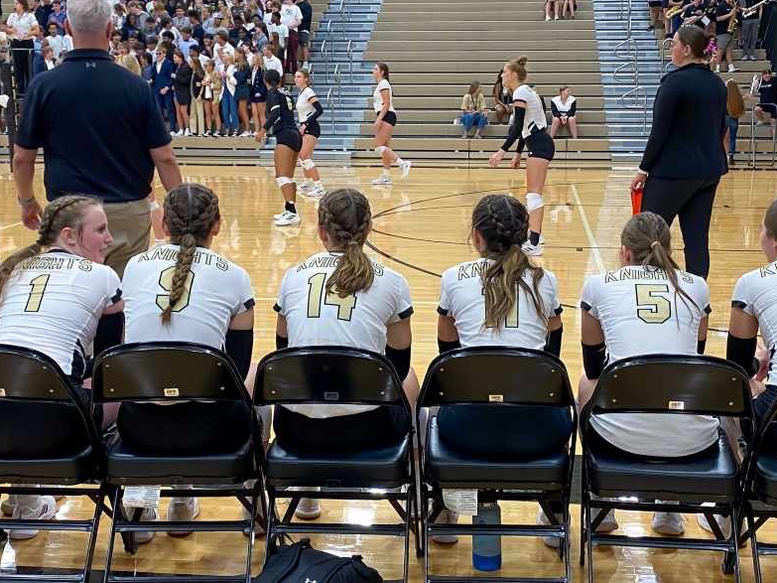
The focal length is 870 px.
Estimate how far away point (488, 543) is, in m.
2.811
